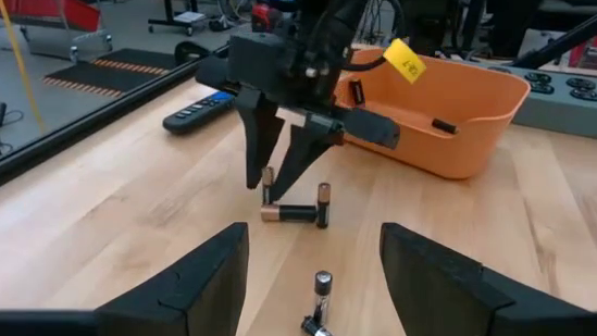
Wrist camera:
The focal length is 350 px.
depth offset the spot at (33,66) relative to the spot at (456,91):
283 centimetres.
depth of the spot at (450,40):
62 centimetres.
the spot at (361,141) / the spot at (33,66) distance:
398 centimetres.
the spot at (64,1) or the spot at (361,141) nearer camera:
The spot at (361,141).
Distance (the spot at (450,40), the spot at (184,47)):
49 centimetres.
